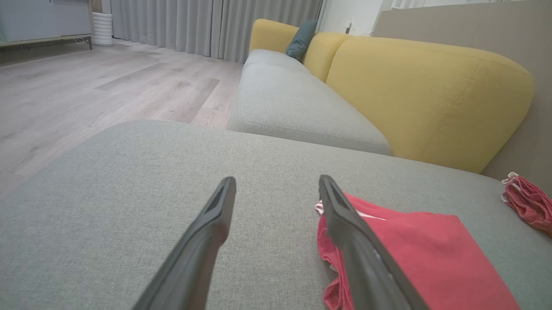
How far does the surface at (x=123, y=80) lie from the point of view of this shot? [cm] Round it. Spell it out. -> One hundred sixty-seven centimetres
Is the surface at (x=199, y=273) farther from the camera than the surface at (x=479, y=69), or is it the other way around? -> The surface at (x=479, y=69)
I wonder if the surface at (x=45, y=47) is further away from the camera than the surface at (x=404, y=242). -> Yes
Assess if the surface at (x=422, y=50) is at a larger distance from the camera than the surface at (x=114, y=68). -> No
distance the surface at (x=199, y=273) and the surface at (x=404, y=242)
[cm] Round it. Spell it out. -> Twenty-two centimetres
